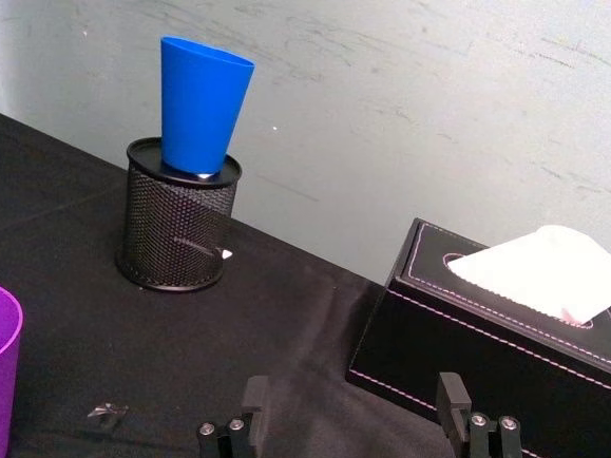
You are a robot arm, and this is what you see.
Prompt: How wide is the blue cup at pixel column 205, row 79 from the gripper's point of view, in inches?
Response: It's about 2.0 in across.

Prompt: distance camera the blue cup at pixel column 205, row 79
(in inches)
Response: I'd estimate 10.3 in.

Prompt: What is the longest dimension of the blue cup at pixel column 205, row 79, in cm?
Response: Around 9.3 cm long.

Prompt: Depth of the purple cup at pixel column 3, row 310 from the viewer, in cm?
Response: Estimated at 17.7 cm.

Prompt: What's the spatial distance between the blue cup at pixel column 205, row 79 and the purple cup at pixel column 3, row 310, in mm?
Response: Estimated: 170 mm.

